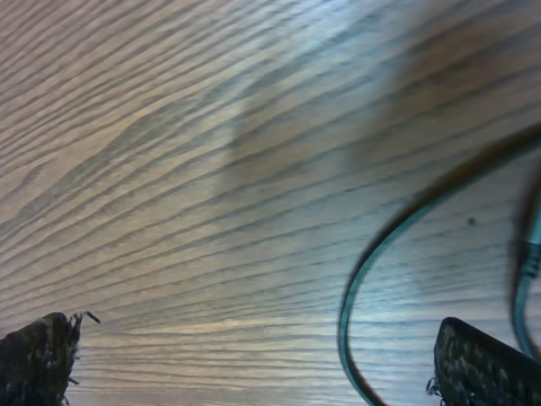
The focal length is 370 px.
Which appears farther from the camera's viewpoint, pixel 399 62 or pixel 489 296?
pixel 489 296

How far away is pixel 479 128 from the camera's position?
0.426ft

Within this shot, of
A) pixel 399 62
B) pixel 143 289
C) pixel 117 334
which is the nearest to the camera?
pixel 399 62

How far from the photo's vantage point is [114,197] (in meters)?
0.20

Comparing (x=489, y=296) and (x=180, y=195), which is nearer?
(x=489, y=296)

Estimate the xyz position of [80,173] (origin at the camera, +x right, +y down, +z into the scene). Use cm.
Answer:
(-10.3, -1.6, 19.5)

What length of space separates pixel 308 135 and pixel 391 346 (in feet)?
0.37

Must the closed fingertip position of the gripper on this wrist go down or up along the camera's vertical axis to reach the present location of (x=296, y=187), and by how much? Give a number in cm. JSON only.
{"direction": "up", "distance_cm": 4.1}

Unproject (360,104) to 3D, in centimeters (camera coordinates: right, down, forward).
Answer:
(3.4, -3.7, 13.9)

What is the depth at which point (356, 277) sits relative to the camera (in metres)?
0.17

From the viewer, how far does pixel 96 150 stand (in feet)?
0.61

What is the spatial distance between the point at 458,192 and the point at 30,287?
27.6cm

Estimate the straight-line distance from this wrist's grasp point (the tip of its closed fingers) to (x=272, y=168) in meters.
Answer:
0.08

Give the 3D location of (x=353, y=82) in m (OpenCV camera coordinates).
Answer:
(0.031, -0.045, 0.136)

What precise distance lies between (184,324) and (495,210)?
0.575 feet

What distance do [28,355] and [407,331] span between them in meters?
0.16

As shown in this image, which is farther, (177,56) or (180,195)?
(180,195)

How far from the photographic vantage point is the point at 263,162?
16.1 centimetres

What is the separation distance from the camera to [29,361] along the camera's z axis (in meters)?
0.07

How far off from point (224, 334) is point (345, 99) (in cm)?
14.9

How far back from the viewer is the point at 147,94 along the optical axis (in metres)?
0.16

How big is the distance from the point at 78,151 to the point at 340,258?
14.6 centimetres

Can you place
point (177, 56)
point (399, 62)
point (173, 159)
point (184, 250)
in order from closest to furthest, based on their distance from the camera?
point (399, 62), point (177, 56), point (173, 159), point (184, 250)

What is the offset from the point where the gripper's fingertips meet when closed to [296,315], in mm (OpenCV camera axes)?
(17, 24, 96)

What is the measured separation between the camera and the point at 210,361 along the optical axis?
0.23 m

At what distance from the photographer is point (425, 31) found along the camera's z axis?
12.3 cm

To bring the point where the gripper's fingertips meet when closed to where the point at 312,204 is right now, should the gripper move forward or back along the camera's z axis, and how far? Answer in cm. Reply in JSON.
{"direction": "forward", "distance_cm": 6.7}
